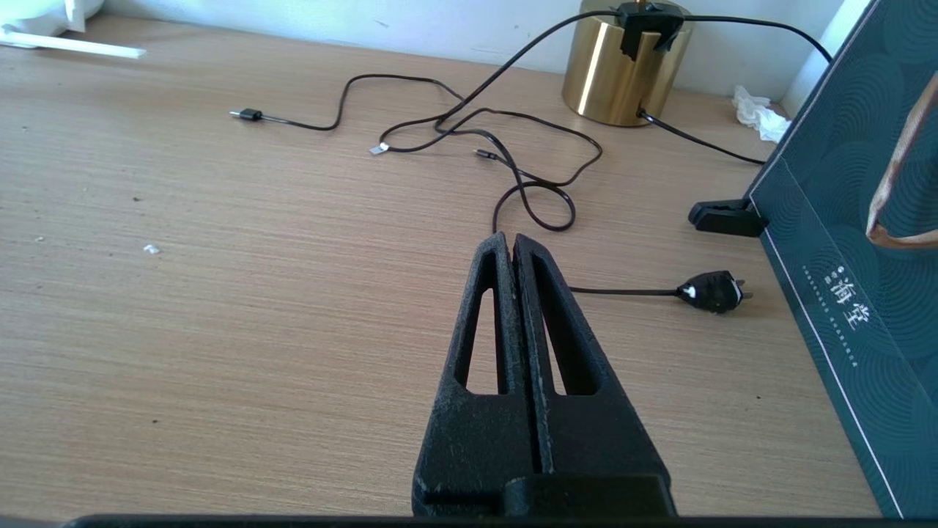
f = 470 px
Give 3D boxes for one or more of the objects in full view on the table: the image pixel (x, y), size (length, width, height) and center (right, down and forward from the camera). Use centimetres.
- black power plug: [716, 292]; [5.1, 2.5, 1.9]; [17.9, 2.3, 34.7] cm

